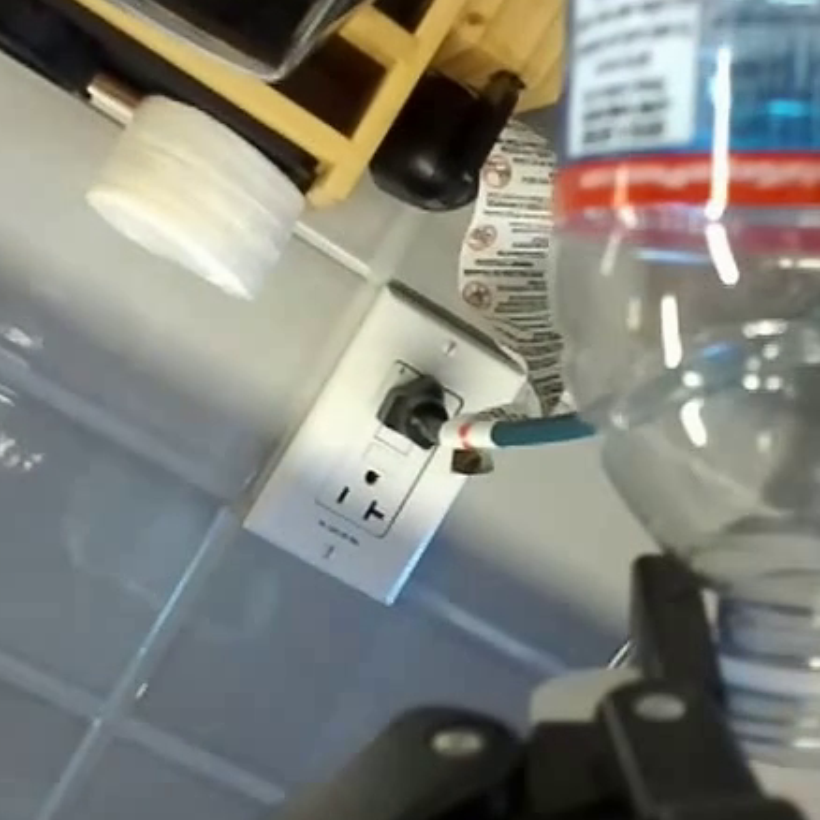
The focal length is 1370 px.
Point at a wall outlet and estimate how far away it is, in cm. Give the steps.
Location: (360, 491)
Endpoints: (314, 402), (459, 489)
Apparent size = sqrt((459 - 314)^2 + (489 - 402)^2) = 169 px
Actual size ≈ 6.7 cm
Depth = focal length * actual size / apparent size = 1370 * 6.7 / 169 = 54.3 cm
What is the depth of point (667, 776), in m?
0.115
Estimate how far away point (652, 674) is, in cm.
13.9
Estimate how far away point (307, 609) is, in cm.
55.5
